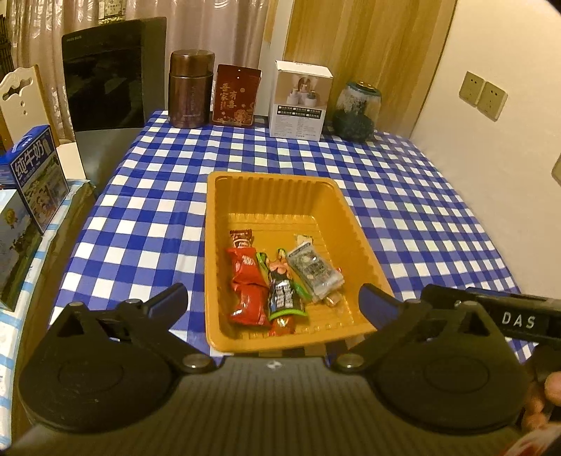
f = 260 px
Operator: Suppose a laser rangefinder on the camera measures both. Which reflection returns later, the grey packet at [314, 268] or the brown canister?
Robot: The brown canister.
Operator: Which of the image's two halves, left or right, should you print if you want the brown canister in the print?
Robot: Left.
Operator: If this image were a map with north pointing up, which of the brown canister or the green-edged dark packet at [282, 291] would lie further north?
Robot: The brown canister.
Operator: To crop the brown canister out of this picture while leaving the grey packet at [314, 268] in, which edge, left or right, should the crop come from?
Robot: Left.
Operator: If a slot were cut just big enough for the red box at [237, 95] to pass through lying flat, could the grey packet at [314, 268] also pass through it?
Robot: Yes.
